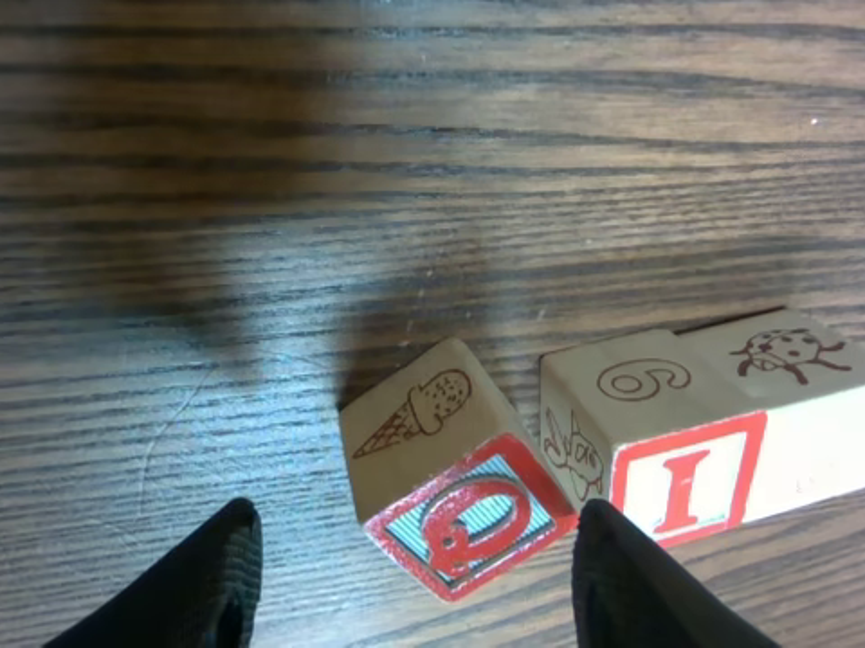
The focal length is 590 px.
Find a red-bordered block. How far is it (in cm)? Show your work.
Position in the image: (489, 512)
Opposite edges: (404, 568), (547, 474)
Size in pixels = √((547 - 404)² + (568 - 474)²) = 171 px
Physical size ≈ 3.0 cm
Depth = focal length × physical size / size in pixels = 590 × 3.0 / 171 = 10.4 cm
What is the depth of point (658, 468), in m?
0.102
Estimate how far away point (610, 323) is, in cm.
12.3
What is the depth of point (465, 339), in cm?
11.7
